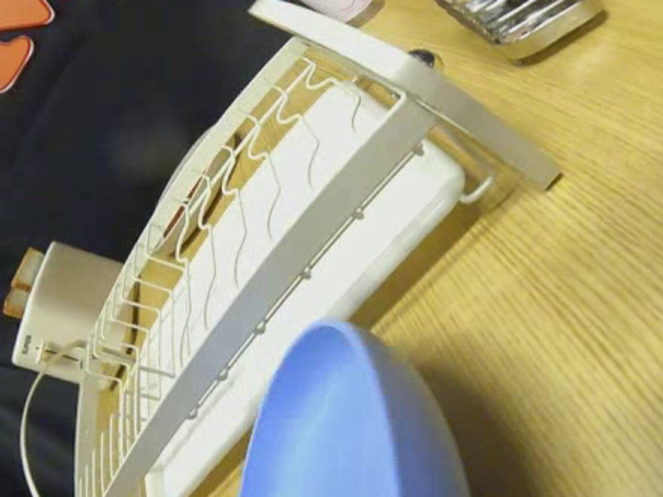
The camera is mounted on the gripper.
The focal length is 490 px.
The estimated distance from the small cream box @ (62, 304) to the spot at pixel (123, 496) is thirty-six centimetres.
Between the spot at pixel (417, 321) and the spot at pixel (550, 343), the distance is six centimetres.
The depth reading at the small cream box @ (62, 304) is fifty-three centimetres.
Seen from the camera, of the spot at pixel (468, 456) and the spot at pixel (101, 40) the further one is the spot at pixel (101, 40).
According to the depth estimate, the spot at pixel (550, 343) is fifteen centimetres from the camera.
